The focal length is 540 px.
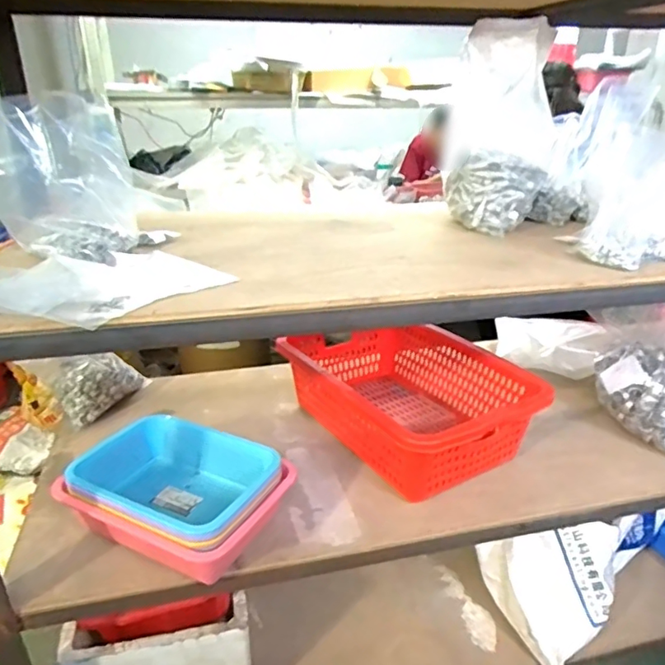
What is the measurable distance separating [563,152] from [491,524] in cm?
68.9

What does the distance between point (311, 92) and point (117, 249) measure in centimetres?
158.5

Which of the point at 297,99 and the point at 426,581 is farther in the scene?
the point at 297,99

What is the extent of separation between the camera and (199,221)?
1.058m

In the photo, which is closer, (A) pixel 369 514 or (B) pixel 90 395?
(A) pixel 369 514

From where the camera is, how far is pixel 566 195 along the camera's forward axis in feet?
3.401

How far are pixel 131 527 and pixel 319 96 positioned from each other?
186.1 centimetres

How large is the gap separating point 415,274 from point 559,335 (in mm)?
746

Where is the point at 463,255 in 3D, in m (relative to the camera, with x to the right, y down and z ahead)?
(0.206, -0.120, 0.861)

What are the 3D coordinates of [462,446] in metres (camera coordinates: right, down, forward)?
(0.196, 0.172, 0.820)

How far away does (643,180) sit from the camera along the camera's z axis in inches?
32.06

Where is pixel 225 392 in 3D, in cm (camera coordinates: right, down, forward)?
(-23.0, 12.9, 115.9)

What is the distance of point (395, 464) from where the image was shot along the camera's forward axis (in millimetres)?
896

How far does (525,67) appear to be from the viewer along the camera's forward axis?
0.887m

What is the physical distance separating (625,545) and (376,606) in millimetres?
544

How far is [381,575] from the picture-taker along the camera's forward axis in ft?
3.881

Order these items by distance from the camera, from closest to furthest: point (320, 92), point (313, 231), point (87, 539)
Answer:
point (87, 539), point (313, 231), point (320, 92)

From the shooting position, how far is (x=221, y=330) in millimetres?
601

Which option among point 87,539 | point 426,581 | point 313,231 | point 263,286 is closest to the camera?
point 263,286

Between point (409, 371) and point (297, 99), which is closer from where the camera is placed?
point (409, 371)

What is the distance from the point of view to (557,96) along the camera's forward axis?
167.6 centimetres

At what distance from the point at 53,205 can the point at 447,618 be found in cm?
104.3

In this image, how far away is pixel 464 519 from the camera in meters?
0.821
